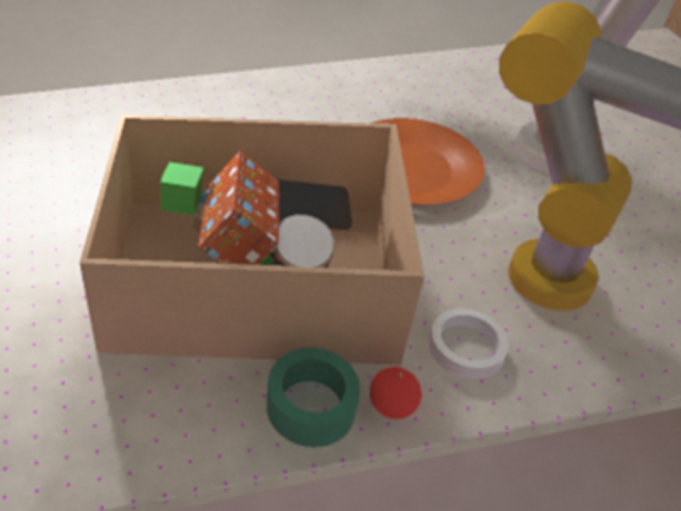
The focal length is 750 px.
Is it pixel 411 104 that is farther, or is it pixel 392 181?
pixel 411 104

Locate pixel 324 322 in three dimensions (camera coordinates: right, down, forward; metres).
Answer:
(-0.021, 0.083, 0.931)

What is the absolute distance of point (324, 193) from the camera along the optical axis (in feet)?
3.601

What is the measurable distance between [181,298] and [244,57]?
205.7 cm

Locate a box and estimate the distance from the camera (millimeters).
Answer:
(240,213), 870 millimeters

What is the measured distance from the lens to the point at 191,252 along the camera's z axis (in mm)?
1096

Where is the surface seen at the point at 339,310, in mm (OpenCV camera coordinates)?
(-2, 67, 917)

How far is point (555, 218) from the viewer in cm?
100.8

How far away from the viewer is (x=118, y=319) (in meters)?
0.909

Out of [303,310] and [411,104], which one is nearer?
[303,310]

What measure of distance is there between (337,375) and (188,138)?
1.355 ft

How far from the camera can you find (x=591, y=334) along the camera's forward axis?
107.6 cm

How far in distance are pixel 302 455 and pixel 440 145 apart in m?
0.657

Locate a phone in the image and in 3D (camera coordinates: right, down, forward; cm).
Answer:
[315,203], at (-3.7, -7.6, 108.3)

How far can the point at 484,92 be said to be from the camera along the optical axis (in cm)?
148.7

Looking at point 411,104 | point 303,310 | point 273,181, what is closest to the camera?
point 303,310

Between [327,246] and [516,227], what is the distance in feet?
1.188

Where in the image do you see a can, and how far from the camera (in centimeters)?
(303, 244), 99.7 centimeters

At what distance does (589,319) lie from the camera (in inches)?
43.12

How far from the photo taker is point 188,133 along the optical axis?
1068mm
